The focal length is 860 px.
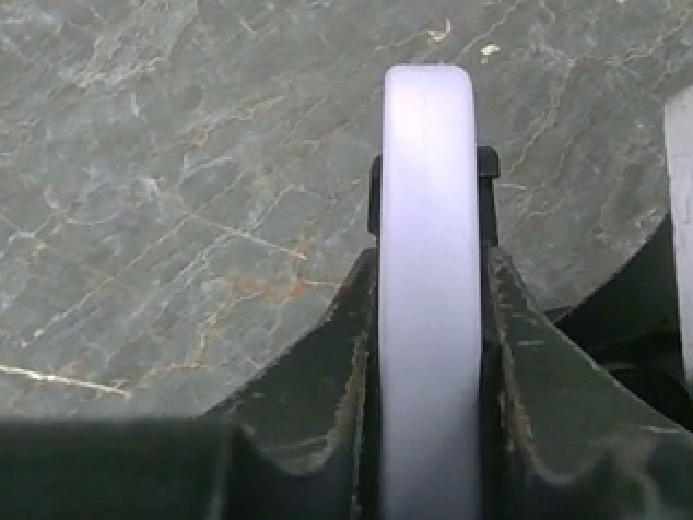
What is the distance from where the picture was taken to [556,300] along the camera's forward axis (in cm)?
33.9

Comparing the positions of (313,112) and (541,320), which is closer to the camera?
(541,320)

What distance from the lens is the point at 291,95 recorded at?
15.18 inches

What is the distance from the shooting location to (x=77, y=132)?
0.402 meters

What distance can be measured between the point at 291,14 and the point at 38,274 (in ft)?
0.524

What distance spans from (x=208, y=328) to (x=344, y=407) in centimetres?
28.7

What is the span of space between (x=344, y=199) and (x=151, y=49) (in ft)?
0.401

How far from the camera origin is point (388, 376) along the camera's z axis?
4.02 inches

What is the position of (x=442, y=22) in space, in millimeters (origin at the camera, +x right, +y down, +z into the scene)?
(43, -108, 380)

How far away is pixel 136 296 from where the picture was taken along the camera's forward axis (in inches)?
14.80

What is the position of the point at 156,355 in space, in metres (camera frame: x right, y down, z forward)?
(-0.076, 0.038, 0.368)

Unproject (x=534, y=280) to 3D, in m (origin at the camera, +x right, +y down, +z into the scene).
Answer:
(0.076, 0.008, 0.343)

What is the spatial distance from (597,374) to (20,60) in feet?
1.277

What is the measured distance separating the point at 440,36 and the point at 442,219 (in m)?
0.284

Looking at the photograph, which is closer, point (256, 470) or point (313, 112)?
point (256, 470)

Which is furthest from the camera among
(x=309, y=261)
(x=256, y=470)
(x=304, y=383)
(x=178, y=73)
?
(x=178, y=73)

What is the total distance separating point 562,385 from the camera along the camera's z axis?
0.088 metres

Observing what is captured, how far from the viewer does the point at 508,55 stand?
36.9 centimetres

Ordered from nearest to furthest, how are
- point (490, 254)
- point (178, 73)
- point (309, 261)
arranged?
1. point (490, 254)
2. point (309, 261)
3. point (178, 73)

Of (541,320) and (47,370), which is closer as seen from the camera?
(541,320)

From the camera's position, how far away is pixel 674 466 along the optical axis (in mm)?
34

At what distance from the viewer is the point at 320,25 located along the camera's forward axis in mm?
392

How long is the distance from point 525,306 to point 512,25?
287 mm
